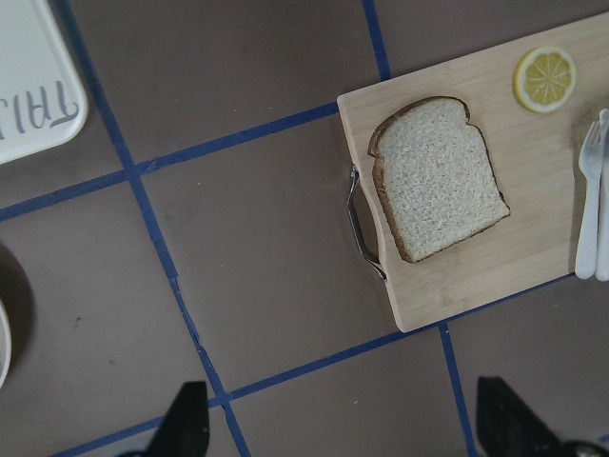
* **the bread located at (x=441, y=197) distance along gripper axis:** 10.1 in.
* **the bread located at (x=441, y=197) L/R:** Right.
